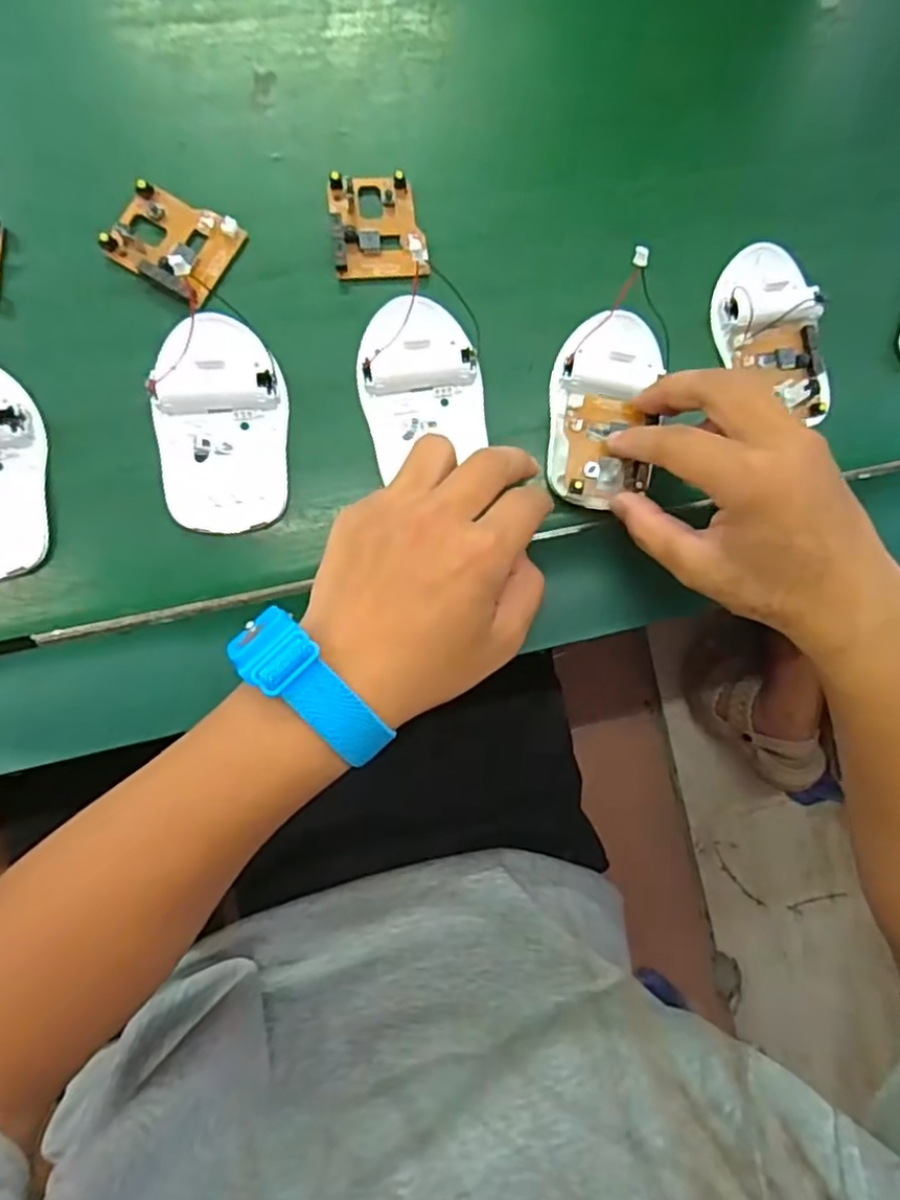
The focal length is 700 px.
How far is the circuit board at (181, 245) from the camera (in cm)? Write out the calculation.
Endpoints: (124, 208), (226, 272)
Real span ≈ 5.7 cm
Span in pixels = √((226 - 124)² + (272 - 208)²) = 120 px
Distance from the camera = focal length × real span / span in pixels = 700 × 5.7 / 120 = 33.2 cm
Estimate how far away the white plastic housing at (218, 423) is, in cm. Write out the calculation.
Endpoints: (201, 311), (237, 534)
Real span ≈ 10.4 cm
Span in pixels = √((237 - 201)² + (534 - 311)²) = 226 px
Distance from the camera = focal length × real span / span in pixels = 700 × 10.4 / 226 = 32.2 cm
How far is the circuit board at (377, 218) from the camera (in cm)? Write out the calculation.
Endpoints: (396, 169), (395, 279)
Real span ≈ 5.4 cm
Span in pixels = √((396 - 395)² + (279 - 169)²) = 110 px
Distance from the camera = focal length × real span / span in pixels = 700 × 5.4 / 110 = 34.4 cm
